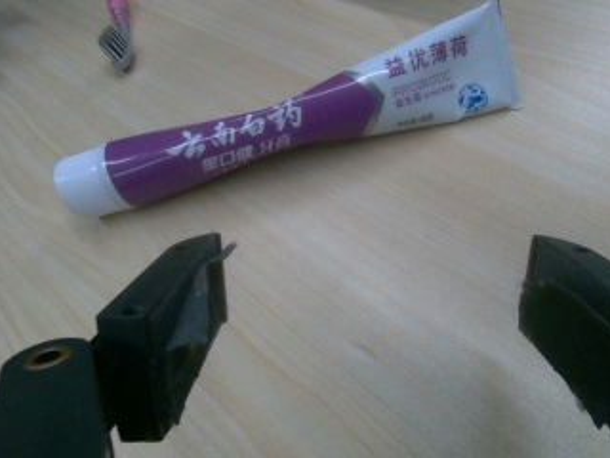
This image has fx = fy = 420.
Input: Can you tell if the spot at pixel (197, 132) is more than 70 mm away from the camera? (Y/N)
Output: Y.
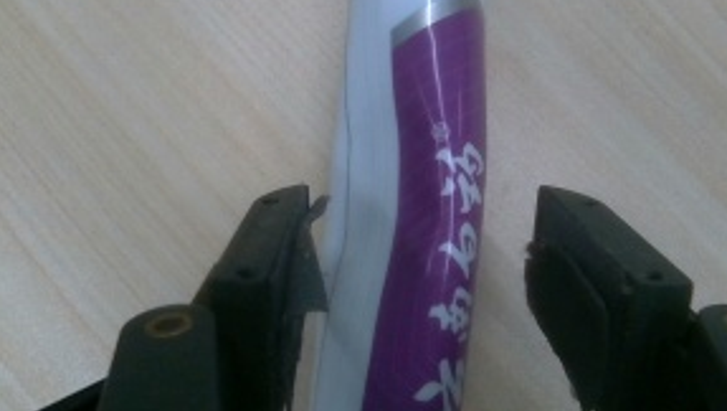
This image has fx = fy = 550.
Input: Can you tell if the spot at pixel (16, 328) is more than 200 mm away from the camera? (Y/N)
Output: N.
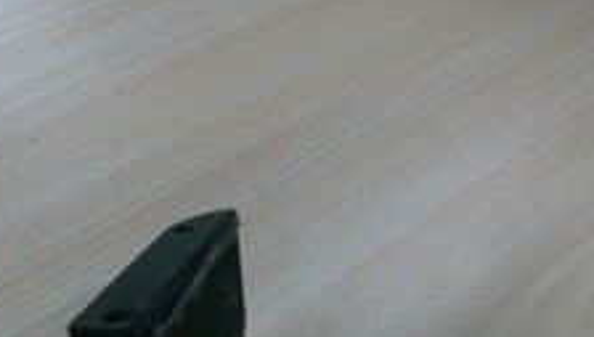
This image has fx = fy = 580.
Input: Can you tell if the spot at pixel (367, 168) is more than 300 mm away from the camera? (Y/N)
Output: N.
